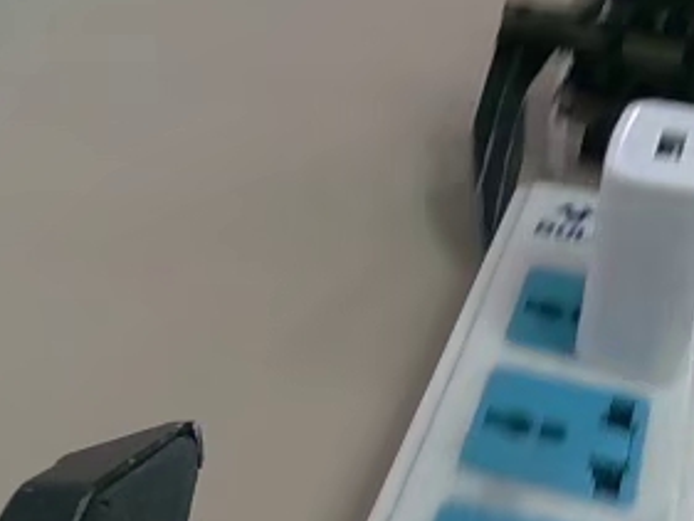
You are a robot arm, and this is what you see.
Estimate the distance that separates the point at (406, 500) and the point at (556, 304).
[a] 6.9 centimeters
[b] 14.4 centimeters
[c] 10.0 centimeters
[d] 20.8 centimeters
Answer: [a]
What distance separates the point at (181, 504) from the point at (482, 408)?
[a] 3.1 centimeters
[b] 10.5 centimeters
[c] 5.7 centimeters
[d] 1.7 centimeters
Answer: [b]
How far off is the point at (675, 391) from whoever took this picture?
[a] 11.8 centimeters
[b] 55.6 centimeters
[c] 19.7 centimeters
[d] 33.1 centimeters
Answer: [c]
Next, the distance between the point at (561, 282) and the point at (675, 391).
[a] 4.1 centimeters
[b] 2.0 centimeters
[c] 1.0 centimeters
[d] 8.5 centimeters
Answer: [a]
